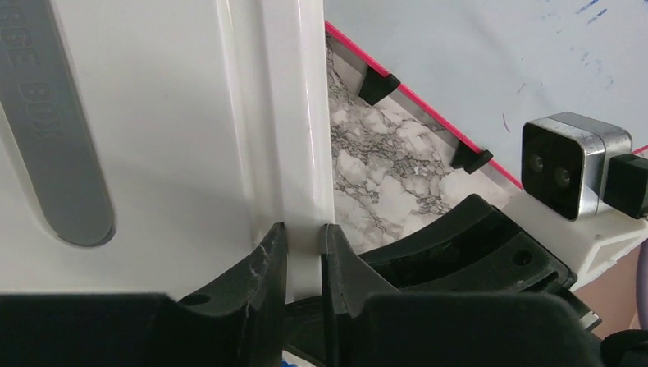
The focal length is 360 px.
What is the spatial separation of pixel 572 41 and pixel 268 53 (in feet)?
0.882

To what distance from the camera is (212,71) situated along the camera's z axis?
0.387 ft

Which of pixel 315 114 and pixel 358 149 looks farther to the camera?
pixel 358 149

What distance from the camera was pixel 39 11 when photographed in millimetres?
108

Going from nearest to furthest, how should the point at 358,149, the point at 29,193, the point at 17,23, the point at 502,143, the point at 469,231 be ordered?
the point at 17,23 < the point at 29,193 < the point at 469,231 < the point at 358,149 < the point at 502,143

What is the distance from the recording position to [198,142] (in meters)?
0.127

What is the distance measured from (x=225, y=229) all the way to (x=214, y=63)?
0.064m

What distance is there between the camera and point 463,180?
16.23 inches

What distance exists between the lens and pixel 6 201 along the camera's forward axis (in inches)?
5.33

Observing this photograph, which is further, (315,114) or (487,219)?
(487,219)

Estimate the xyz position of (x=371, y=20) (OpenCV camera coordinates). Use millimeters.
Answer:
(34, -117, 253)

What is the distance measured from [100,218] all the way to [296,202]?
0.076 m

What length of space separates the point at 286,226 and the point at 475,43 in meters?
0.221

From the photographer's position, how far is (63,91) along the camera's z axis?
0.117 metres

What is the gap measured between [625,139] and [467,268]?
85 mm

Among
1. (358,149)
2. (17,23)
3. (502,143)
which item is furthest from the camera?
(502,143)

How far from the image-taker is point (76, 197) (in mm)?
132

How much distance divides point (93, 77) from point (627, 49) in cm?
36.4

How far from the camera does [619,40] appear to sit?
27.2 centimetres

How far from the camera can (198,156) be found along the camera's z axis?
12.9 cm

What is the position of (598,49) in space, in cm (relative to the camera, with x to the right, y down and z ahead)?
(21.8, -10.6, 27.8)

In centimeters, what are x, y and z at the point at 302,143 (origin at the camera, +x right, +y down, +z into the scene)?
(-0.8, -1.4, 12.8)

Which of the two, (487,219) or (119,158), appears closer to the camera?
(119,158)
